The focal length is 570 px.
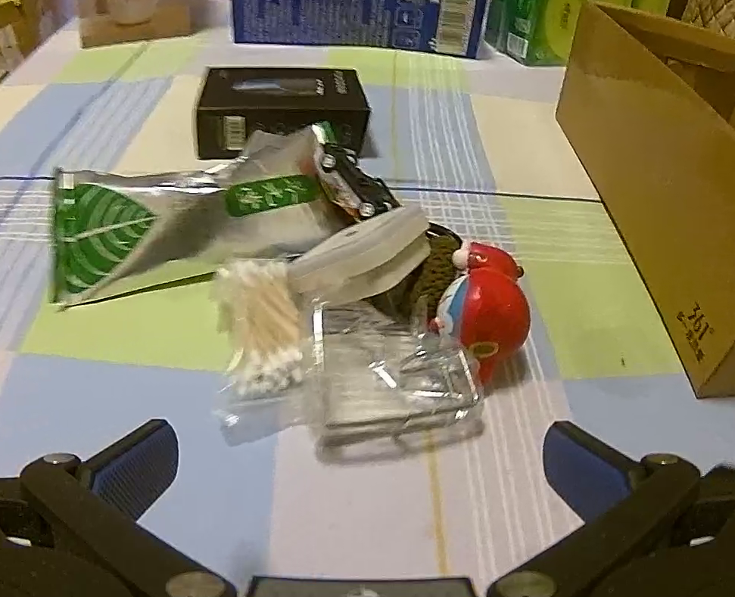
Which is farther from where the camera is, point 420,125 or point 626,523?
point 420,125

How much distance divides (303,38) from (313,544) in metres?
0.54

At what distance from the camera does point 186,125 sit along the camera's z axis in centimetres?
44.6

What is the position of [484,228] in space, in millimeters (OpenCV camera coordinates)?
(80, -48, 381)

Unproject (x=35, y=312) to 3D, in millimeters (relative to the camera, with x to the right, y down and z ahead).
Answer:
(-192, 9, 288)

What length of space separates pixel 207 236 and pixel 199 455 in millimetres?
126

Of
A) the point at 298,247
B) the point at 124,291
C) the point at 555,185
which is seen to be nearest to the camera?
the point at 124,291

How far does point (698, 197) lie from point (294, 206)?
0.783ft

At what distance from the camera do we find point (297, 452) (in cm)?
24.6

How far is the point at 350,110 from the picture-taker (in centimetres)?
39.7

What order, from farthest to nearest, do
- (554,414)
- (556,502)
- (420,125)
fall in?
(420,125) > (554,414) > (556,502)

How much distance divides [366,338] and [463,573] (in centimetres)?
11.7

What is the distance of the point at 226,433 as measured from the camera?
0.25 metres

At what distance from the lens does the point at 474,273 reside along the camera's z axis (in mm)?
264

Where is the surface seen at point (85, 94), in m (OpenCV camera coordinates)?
(-0.276, -0.198, 0.479)

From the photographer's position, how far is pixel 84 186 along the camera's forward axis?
0.980 ft

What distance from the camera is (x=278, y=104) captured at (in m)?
0.39

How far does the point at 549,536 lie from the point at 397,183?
27.1 centimetres

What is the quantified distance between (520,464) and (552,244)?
0.589ft

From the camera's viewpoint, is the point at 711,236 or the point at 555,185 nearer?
the point at 711,236

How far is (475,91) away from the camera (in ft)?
1.77

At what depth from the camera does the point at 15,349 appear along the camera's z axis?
0.27 m
